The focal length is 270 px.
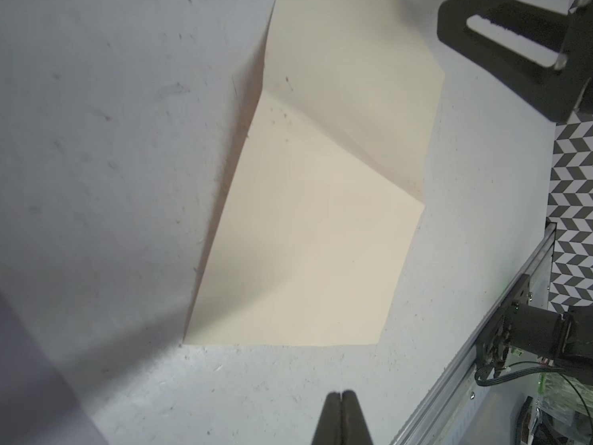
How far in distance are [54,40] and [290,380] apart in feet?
0.584

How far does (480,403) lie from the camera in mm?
372

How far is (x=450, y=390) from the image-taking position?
1.010 feet

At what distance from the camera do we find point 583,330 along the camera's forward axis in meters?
0.280

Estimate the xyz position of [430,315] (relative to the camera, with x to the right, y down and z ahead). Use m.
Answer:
(0.139, 0.091, 0.267)

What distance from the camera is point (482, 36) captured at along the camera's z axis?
0.143m

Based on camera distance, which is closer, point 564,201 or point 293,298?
point 293,298

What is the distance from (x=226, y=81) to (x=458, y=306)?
325 mm

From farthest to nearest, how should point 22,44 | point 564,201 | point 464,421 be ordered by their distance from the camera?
point 564,201, point 464,421, point 22,44

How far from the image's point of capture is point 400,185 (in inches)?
7.84

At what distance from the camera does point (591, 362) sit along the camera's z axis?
10.80 inches

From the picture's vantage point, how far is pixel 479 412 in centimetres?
37.6

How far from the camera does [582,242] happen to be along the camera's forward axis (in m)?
0.492

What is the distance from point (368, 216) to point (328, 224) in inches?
1.43

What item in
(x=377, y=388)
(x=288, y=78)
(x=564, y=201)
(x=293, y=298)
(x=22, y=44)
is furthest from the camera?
(x=564, y=201)

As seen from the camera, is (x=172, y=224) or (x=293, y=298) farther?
(x=293, y=298)

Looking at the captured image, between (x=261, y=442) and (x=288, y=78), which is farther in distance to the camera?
(x=261, y=442)

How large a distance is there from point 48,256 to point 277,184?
3.51 inches

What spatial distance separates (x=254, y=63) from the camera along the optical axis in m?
0.125

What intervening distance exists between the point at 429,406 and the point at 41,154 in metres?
0.367

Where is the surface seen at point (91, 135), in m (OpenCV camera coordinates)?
(-0.068, -0.027, 0.095)

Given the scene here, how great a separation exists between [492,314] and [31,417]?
47.8 cm

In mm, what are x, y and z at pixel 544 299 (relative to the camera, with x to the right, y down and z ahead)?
(521, 150, 523)
